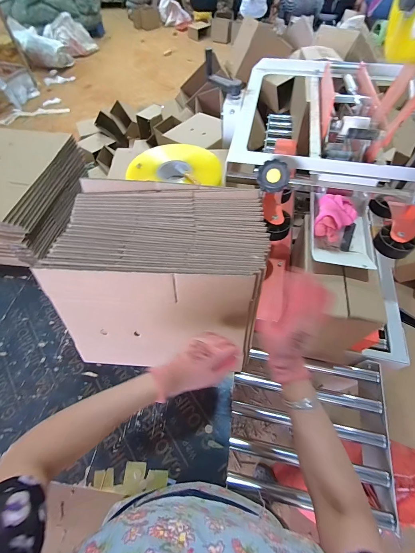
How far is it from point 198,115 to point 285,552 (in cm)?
150.1

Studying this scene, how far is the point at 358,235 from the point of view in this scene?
0.592m

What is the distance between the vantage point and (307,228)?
0.605m

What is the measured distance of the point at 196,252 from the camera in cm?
48.2

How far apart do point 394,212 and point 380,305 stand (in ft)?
0.880

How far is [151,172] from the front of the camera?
27.39 inches

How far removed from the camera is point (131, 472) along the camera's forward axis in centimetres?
56.7

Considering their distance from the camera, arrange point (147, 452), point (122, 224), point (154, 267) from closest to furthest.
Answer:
point (154, 267) < point (122, 224) < point (147, 452)

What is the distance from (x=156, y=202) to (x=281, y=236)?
0.973 ft

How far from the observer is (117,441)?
59.8cm

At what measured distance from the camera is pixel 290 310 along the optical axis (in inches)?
15.46

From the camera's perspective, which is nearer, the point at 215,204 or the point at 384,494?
the point at 215,204

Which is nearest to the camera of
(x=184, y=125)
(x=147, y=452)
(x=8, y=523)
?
(x=8, y=523)

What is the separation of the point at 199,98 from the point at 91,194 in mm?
1368

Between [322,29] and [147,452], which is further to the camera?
[322,29]

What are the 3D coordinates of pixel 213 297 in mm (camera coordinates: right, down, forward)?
(12, 39, 491)

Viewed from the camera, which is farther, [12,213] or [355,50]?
[355,50]

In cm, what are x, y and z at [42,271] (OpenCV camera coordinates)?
(-29.5, -0.9, 46.6)

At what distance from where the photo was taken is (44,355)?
70.0 centimetres

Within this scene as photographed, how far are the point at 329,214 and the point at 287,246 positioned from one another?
235mm

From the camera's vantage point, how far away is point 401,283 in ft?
7.222

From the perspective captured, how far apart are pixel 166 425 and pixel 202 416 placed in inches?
3.38

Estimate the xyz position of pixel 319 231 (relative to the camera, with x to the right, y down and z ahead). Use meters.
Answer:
(0.240, -0.096, 0.562)
